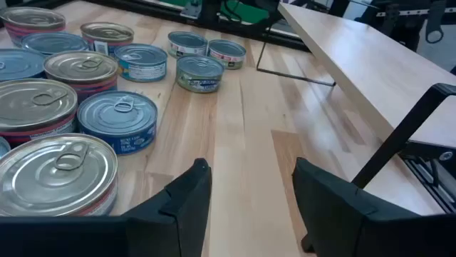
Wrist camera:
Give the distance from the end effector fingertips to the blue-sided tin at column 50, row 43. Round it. The gap is 41 cm.
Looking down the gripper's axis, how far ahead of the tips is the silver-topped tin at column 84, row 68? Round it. That'd be 22 cm.
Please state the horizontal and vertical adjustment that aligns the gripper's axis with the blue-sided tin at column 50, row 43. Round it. To center the blue-sided tin at column 50, row 43 on the tool axis, the gripper moves 29 cm to the left and 6 cm up.
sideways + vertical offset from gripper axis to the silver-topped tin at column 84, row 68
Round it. In the end effector's frame, pointing the fingers straight at the silver-topped tin at column 84, row 68 calls for a shift of 21 cm to the left and 3 cm up.
